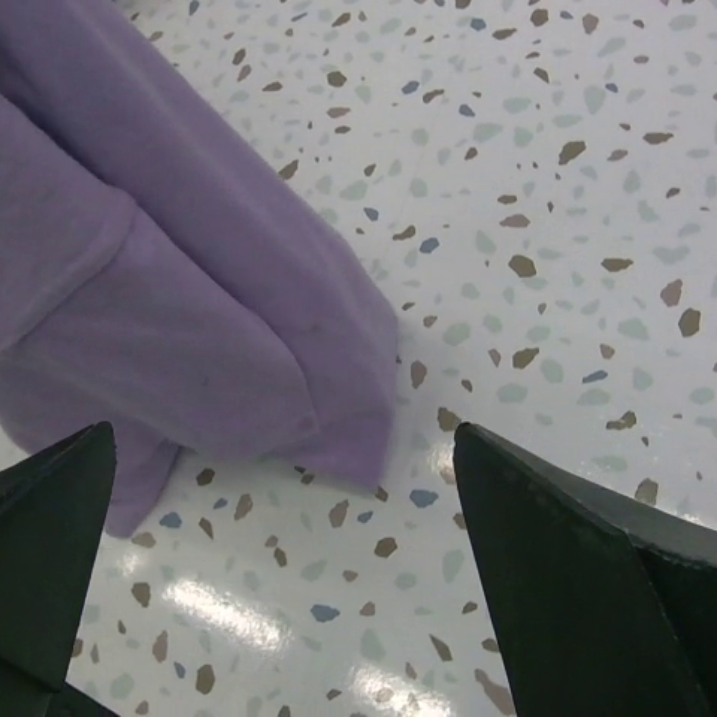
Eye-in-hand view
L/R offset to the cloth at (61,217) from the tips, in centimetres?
Left by 8.9 centimetres.

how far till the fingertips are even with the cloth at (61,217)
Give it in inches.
4.4 inches.

